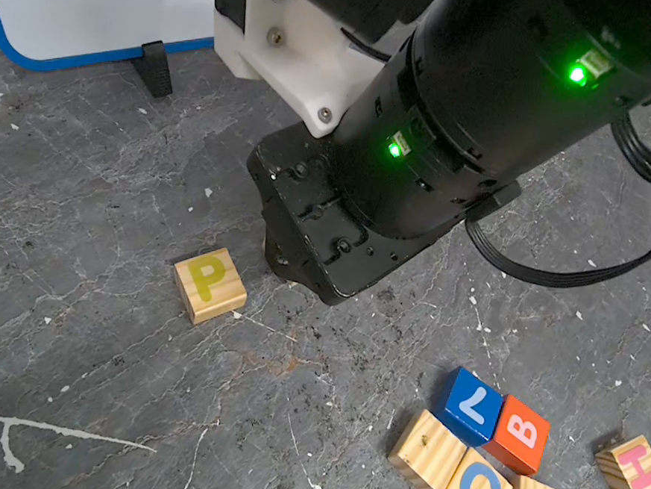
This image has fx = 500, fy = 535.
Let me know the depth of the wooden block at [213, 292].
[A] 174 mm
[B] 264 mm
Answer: B
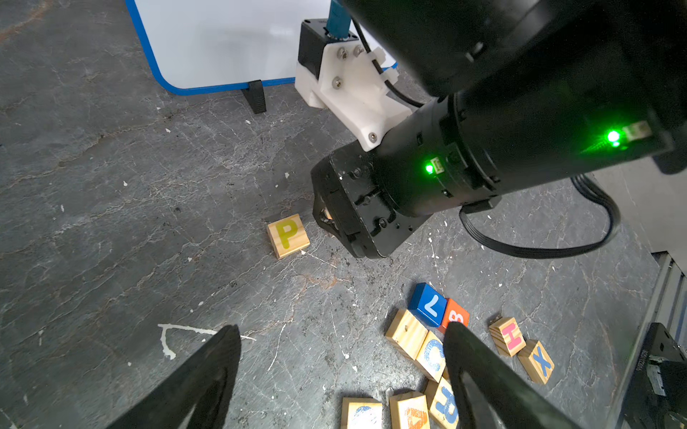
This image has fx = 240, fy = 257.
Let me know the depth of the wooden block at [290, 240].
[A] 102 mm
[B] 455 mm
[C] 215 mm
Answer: C
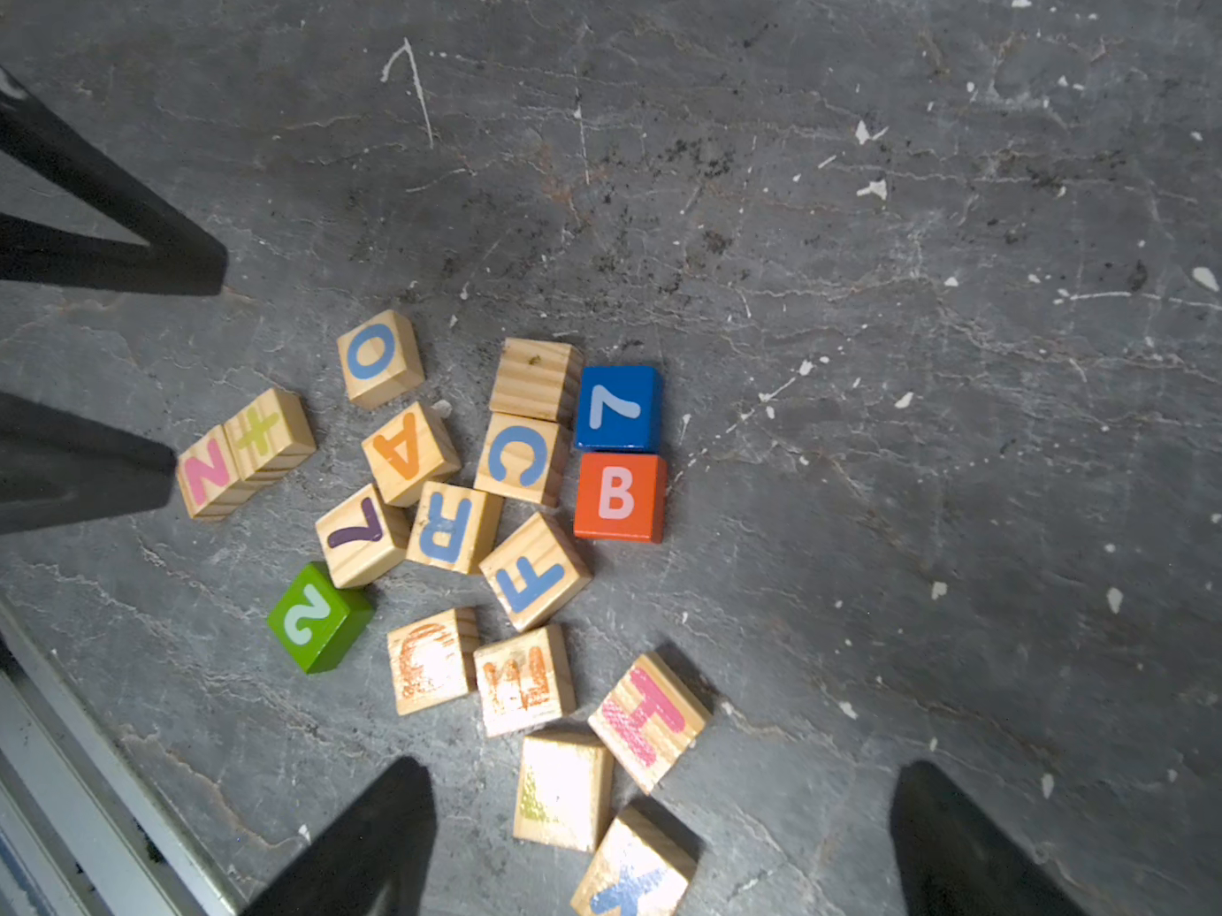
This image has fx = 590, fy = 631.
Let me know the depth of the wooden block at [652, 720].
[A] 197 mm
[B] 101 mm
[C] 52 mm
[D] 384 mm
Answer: A
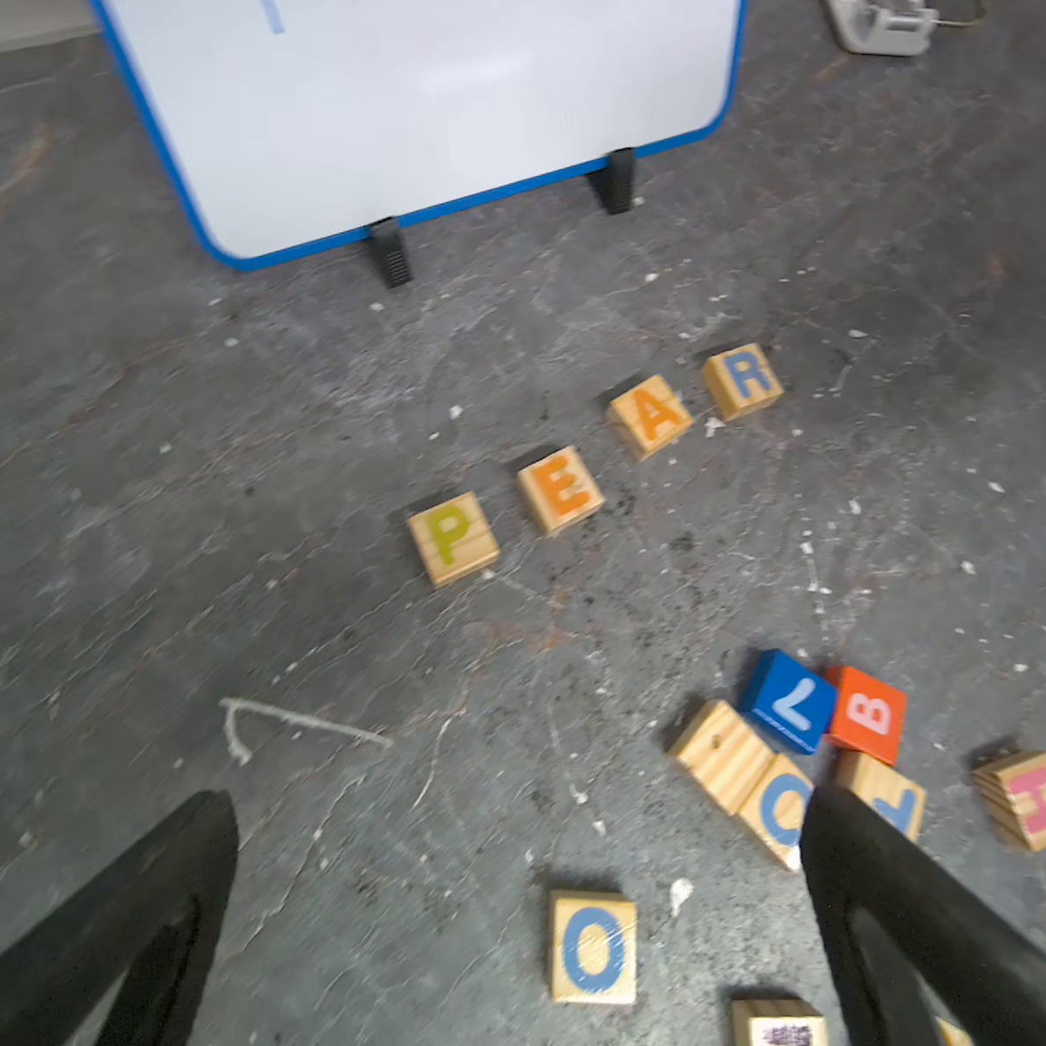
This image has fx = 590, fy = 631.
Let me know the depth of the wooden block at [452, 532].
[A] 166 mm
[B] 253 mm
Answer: B
